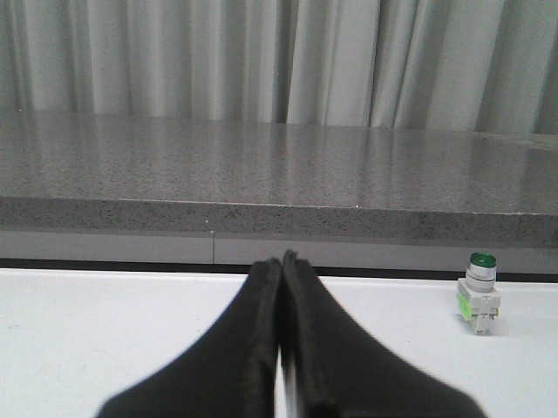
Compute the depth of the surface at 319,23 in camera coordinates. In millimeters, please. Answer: ~1056 mm
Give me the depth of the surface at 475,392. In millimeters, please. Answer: ~367 mm
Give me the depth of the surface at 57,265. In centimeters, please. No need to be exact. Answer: ~55 cm
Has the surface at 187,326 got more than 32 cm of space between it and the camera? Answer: yes
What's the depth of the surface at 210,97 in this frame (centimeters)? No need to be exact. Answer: ~111 cm
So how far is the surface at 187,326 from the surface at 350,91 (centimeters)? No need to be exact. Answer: ~82 cm
